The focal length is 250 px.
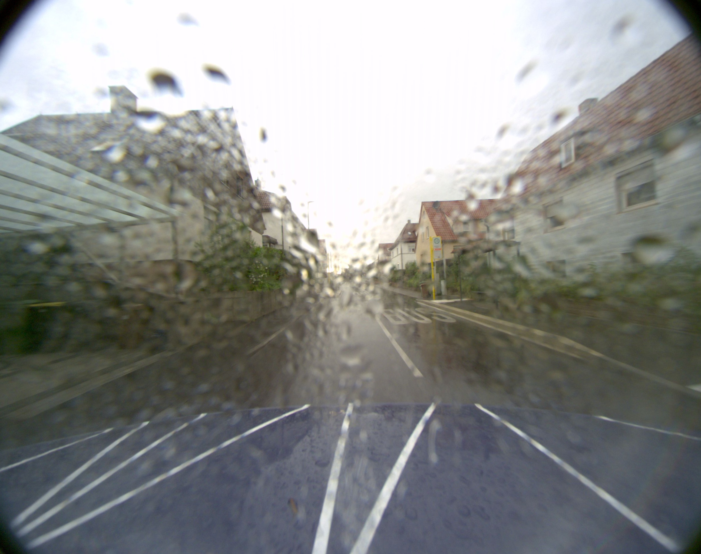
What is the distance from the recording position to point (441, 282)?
1723 centimetres

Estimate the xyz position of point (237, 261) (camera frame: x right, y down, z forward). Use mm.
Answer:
(-4507, -701, 9672)

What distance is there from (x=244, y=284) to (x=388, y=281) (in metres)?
34.7

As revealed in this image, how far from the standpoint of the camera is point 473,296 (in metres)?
12.5

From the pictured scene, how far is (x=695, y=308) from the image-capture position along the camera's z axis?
16.0 ft

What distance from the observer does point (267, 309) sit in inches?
407

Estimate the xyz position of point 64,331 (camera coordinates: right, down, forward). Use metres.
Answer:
(-5.83, 1.05, 4.99)

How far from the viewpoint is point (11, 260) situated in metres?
6.49

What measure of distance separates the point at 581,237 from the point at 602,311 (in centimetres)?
401

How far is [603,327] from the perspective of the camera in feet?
20.2

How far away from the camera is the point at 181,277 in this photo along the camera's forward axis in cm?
830

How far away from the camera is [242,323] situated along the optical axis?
869cm

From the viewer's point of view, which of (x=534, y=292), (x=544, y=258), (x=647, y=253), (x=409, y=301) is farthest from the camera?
(x=409, y=301)

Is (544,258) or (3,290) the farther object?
(544,258)

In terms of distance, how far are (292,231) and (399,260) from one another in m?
23.3

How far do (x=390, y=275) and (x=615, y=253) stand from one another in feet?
120

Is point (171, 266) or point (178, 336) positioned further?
point (171, 266)

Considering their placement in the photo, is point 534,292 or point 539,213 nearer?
point 534,292

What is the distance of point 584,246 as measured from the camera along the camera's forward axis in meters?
8.97

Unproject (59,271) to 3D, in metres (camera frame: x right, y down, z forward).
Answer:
(-8.97, -0.26, 7.55)

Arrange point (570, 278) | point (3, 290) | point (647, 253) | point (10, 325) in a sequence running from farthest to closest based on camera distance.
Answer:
point (570, 278) > point (647, 253) > point (3, 290) > point (10, 325)

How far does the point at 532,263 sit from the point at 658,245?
15.9 feet

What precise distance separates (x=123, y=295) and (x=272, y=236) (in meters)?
18.6
